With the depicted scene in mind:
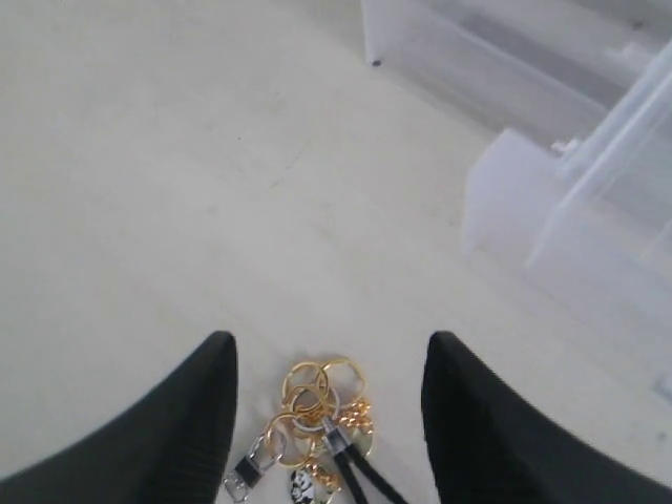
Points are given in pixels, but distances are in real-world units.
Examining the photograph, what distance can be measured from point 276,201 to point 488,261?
0.15 metres

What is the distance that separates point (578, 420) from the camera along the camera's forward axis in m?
0.29

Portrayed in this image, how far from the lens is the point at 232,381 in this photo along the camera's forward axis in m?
0.11

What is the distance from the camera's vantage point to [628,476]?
6.6cm

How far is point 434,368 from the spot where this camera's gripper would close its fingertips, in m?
0.03

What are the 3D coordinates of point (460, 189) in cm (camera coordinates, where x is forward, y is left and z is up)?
(35.8, -8.7, 2.8)

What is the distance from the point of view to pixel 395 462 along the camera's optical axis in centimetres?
29.6

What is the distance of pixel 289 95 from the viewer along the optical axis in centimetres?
41.7

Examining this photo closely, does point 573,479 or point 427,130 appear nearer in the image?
point 573,479

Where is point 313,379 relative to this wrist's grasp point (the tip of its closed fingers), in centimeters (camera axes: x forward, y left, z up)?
(20.1, 1.2, -6.0)

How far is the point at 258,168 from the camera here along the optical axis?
0.39 m

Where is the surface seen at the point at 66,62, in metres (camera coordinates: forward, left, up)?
(0.472, 0.242, 0.152)

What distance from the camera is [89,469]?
0.07 metres

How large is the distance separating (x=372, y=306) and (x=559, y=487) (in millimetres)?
274

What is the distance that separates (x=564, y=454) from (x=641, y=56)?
236 millimetres

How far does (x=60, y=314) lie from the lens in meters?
0.37

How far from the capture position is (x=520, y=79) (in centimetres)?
31.6

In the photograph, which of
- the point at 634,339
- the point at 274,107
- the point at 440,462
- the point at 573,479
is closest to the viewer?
the point at 573,479

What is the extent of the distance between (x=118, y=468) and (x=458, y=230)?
304 millimetres

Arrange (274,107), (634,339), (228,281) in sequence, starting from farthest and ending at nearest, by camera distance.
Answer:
(274,107) > (228,281) > (634,339)

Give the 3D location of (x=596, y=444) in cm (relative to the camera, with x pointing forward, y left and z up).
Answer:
(28.4, -14.3, -11.7)

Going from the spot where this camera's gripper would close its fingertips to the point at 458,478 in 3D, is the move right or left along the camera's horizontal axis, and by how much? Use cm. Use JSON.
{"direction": "right", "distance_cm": 2.3}

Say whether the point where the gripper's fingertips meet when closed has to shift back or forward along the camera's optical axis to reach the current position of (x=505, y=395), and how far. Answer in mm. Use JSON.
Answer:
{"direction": "back", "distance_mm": 31}

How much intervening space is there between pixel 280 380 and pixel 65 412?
5.61 inches

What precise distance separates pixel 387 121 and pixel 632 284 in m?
0.20

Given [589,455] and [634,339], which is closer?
[589,455]
